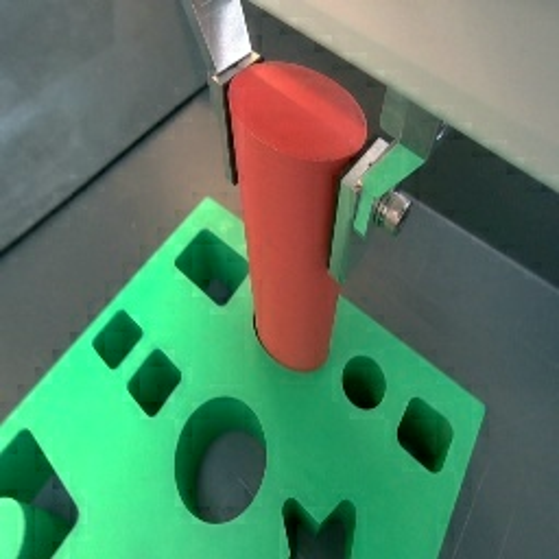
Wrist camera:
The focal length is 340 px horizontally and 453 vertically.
In terms of distance to the camera, which is greater: pixel (33, 302) or pixel (420, 387)? Answer: Pixel (33, 302).
Estimate the true distance between pixel (536, 103) and pixel (101, 158). Answer: Approx. 408 mm.
Is pixel (433, 143) nearer than 200 mm to the camera or not? Reply YES or NO. Answer: YES.
Pixel (60, 265) is how far from the camera? Answer: Approx. 324 mm.
quick q: pixel (217, 496) farther from cam than pixel (101, 158)? Reply YES or NO. Answer: NO.
So how far is pixel (33, 302) from pixel (433, 143)? Answer: Approx. 340 mm.
How much distance separates the camera from pixel (536, 103)? Answer: Approx. 62 mm.
